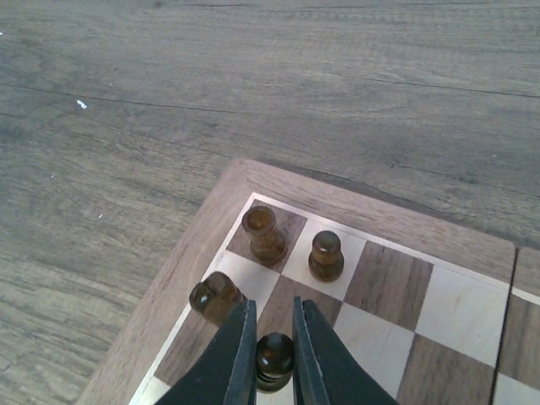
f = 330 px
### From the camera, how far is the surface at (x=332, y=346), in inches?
About 2.5 inches

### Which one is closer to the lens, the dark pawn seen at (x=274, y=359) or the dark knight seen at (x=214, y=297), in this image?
The dark pawn

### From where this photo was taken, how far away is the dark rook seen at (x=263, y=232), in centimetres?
About 12.8 centimetres

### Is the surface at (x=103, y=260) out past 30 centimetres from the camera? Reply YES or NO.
NO

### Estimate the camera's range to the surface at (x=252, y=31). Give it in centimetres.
About 29.0 centimetres

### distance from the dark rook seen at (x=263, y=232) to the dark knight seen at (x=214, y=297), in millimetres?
About 31 millimetres

